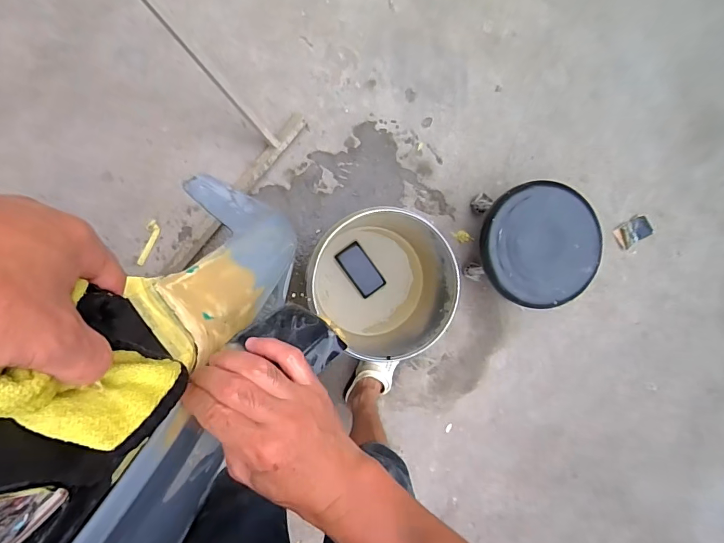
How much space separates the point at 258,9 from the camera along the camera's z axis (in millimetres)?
1087

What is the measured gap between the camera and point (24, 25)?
3.281ft

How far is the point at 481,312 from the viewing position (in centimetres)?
119.5

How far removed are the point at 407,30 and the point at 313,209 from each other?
57.1cm

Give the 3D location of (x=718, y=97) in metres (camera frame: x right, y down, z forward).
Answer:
(1.010, -0.495, 1.175)

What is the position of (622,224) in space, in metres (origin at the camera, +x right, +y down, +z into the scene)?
(0.787, -0.140, 1.249)

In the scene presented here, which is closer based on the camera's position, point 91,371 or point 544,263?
point 91,371

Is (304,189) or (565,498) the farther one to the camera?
(565,498)

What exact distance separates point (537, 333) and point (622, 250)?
13.97 inches

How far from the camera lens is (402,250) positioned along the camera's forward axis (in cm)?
103.6

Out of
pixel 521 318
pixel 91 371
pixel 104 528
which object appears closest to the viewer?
pixel 91 371

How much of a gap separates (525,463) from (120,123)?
1.481 metres

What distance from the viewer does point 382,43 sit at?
114.7cm

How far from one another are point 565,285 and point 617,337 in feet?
1.129

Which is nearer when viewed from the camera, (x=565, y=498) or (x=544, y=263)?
(x=544, y=263)

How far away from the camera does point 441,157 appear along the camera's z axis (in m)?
1.182

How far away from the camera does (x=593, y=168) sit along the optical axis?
123.2cm

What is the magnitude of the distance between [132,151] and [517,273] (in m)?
1.018

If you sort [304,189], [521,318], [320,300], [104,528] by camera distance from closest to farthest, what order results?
[104,528]
[320,300]
[304,189]
[521,318]

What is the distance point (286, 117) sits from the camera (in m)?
1.101

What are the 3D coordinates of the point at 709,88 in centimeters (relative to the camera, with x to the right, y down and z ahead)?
(99.7, -52.4, 118.7)

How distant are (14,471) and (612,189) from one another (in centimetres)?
139.6

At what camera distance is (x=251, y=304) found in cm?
40.5
